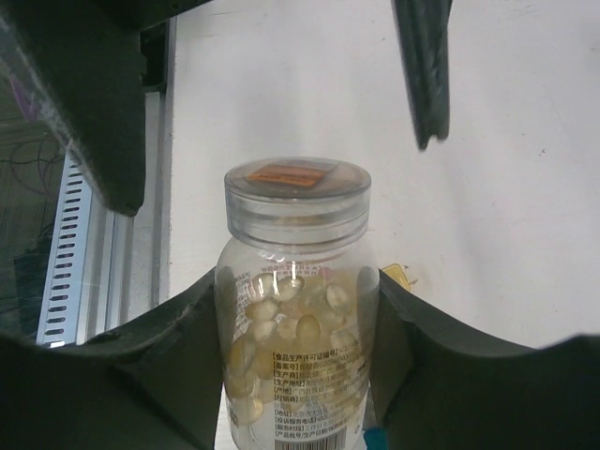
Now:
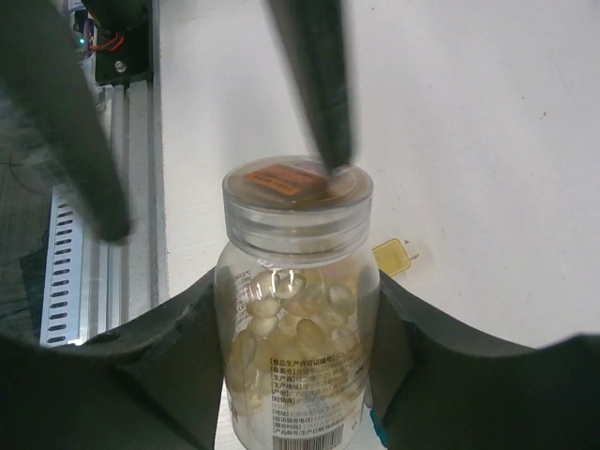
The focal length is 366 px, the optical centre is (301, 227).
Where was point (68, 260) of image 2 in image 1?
[70, 264]
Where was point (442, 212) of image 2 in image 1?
[441, 240]
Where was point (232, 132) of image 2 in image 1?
[241, 148]
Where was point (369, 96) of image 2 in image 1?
[377, 122]
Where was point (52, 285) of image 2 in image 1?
[52, 288]
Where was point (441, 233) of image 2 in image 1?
[440, 261]
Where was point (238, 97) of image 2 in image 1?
[249, 114]
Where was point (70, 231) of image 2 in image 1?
[74, 235]
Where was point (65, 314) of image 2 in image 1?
[63, 319]
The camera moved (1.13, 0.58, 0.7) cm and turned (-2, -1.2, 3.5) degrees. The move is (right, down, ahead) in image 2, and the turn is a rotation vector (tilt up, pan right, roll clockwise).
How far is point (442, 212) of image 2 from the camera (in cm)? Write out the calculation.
Same point in image 1: (441, 240)
Lens distortion: small
Corrected for the turn = (441, 240) rotated by (2, 1.2, -3.5) degrees = (450, 218)
Disparity in x = 450 - 442 = 8 px, too small to triangulate
Estimated depth: about 35.1 cm
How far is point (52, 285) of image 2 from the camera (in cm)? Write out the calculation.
Same point in image 1: (52, 288)
Lens distortion: small
Corrected for the turn = (52, 288) rotated by (2, 1.2, -3.5) degrees = (68, 289)
Disparity in x = 68 - 52 = 16 px
Pixels from centre = 68 - 301 = -233 px
Depth = (focal length * move right - pixels from centre * move ahead) / disparity = (366 * 1.13 - (-233) * 0.7) / 16 = (413.58 - (-163.1)) / 16 = 576.68 / 16 = 36.0 cm
